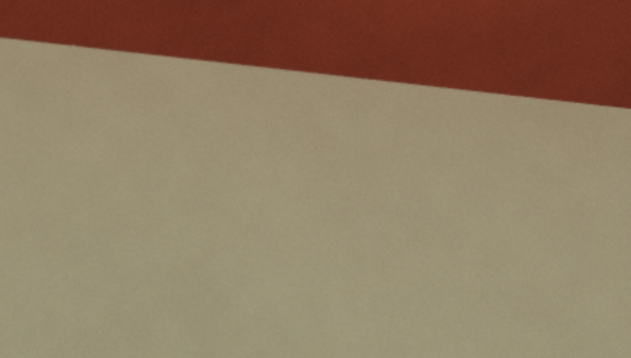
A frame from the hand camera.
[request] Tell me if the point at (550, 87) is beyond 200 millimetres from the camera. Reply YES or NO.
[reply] YES
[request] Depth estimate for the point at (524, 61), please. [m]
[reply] Approximately 0.284 metres
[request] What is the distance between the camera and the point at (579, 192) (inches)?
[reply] Approximately 8.3 inches
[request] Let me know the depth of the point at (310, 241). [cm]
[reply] Approximately 18.5 centimetres
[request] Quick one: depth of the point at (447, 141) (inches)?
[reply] Approximately 8.3 inches
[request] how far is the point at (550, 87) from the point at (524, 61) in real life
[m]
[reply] Approximately 0.014 metres
